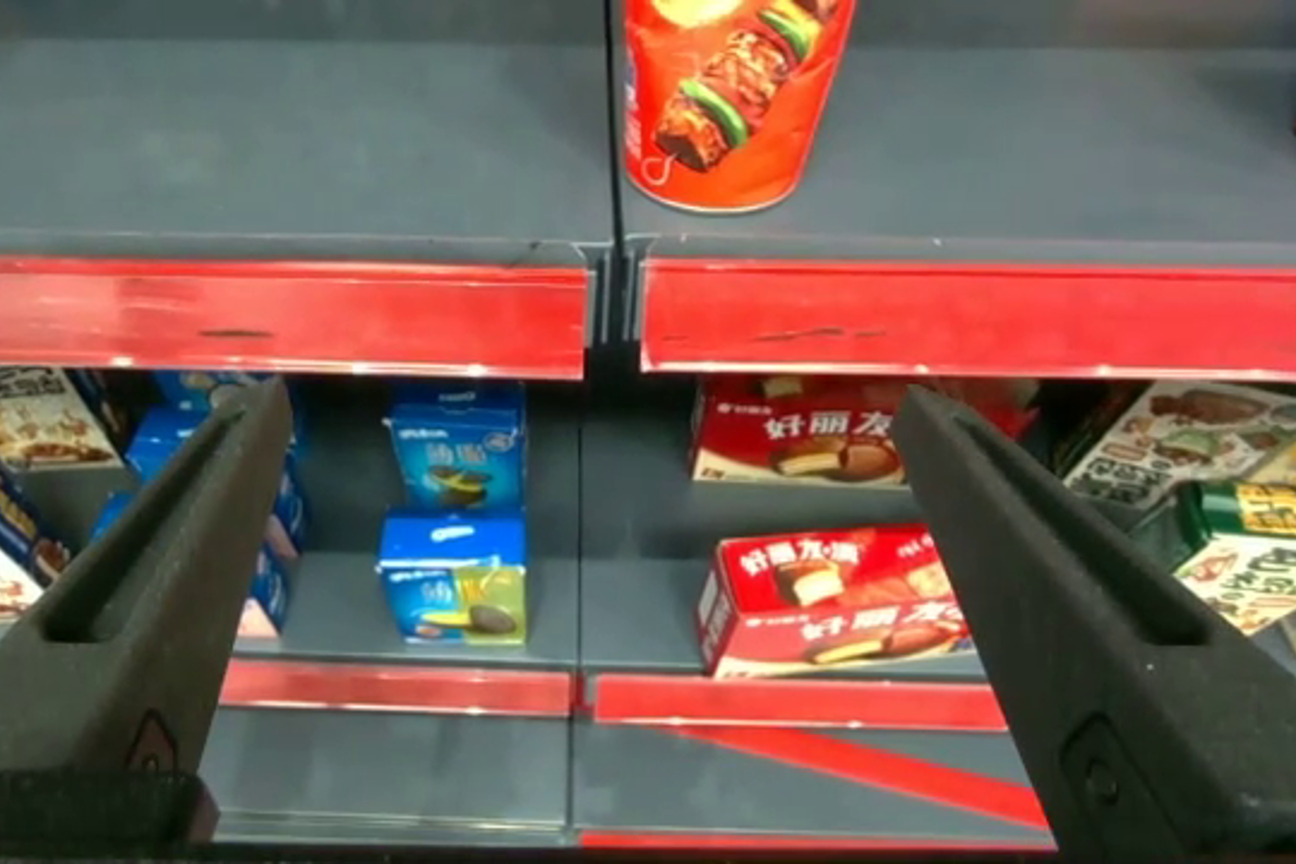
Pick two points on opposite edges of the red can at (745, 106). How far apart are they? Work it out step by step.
Real size ≈ 6.4 cm
Edge pixels: (627, 106), (824, 106)
Apparent size = 824 - 627 = 197 px
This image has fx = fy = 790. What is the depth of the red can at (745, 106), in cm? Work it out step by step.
Depth = focal length × real size / apparent size = 790 × 6.4 / 197 = 25.7 cm
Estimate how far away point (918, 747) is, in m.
0.867
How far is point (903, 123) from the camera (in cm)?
30.9
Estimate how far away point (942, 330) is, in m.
0.275
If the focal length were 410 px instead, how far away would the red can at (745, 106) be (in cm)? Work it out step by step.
Depth = focal length × real size / apparent size = 410 × 6.4 / 197 = 13.3 cm
